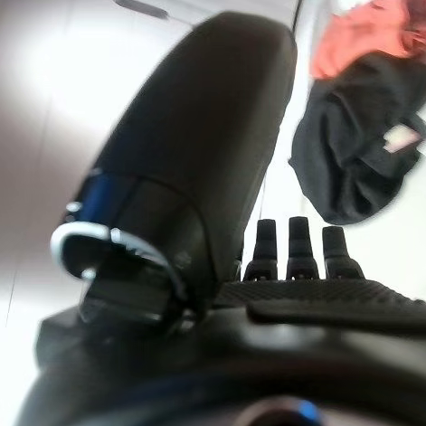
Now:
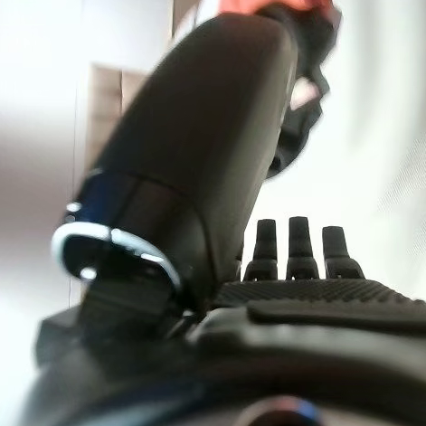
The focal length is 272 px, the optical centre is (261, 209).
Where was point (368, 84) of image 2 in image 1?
out of view
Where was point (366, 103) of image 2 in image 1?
out of view
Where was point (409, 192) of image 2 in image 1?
out of view
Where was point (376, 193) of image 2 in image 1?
out of view
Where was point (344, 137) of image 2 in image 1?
out of view
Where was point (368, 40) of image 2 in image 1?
out of view
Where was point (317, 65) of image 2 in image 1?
[413, 114]
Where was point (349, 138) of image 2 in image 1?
out of view
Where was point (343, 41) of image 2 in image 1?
out of view
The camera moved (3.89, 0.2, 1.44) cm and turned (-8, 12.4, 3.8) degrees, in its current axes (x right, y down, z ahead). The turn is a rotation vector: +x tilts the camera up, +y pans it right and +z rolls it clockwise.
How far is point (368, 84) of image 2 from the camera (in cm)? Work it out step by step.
In image 1: out of view, so can't triangulate
Depth ≈ 38.2 cm
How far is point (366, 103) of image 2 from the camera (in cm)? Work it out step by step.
In image 1: out of view, so can't triangulate
Depth ≈ 38.2 cm
